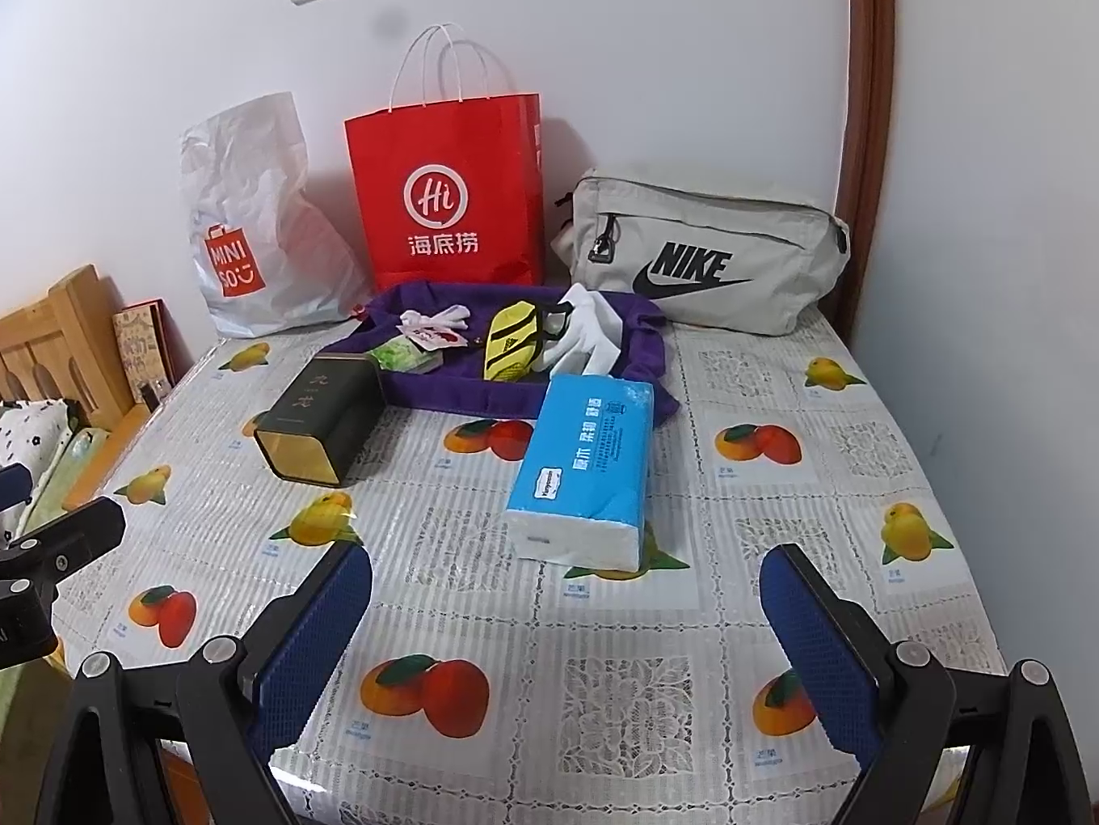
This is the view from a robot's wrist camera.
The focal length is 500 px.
* **the blue tissue pack width across:** 8.9 centimetres
* **further back: the blue tissue pack or the grey Nike bag:** the grey Nike bag
* **est. distance the blue tissue pack located at column 584, row 456 to the grey Nike bag located at column 702, row 255:** 33.9 centimetres
